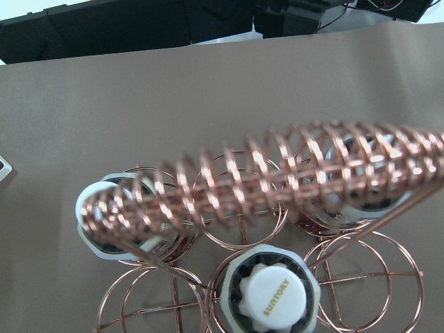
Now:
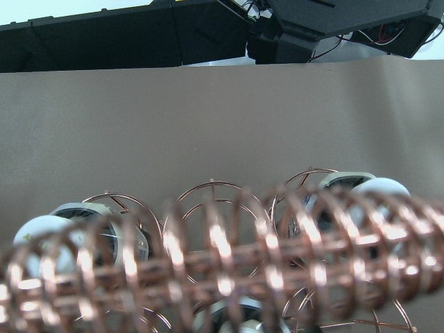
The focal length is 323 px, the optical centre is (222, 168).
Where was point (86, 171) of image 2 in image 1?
[111, 150]
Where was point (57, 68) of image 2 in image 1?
[73, 54]
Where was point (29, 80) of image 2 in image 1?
[49, 67]
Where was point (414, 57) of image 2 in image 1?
[420, 21]
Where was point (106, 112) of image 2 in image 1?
[124, 93]
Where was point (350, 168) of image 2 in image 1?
hidden
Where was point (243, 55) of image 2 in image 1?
[250, 29]
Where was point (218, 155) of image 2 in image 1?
[233, 128]
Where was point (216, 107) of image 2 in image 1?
[227, 82]
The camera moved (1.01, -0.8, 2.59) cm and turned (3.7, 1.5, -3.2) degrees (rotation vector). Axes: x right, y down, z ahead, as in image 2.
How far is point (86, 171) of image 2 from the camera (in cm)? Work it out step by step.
Same point in image 1: (111, 150)
Lens distortion: small
With the camera's turn undone = (111, 150) rotated by (-3.7, -1.5, 3.2) degrees = (102, 164)
Parallax in x = 102 - 86 = 16 px
Pixels from centre = 102 - 222 = -120 px
Depth = (focal length * move right - pixels from centre * move ahead) / parallax = (323 * 1.01 - (-120) * 2.59) / 16 = (326.23 - (-310.8)) / 16 = 637.03 / 16 = 39.8 cm
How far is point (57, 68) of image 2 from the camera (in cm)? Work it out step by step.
Same point in image 1: (73, 54)
Lens distortion: small
With the camera's turn undone = (73, 54) rotated by (-3.7, -1.5, 3.2) degrees = (72, 68)
Parallax in x = 72 - 57 = 15 px
Pixels from centre = 72 - 222 = -150 px
Depth = (focal length * move right - pixels from centre * move ahead) / parallax = (323 * 1.01 - (-150) * 2.59) / 15 = (326.23 - (-388.5)) / 15 = 714.73 / 15 = 47.6 cm
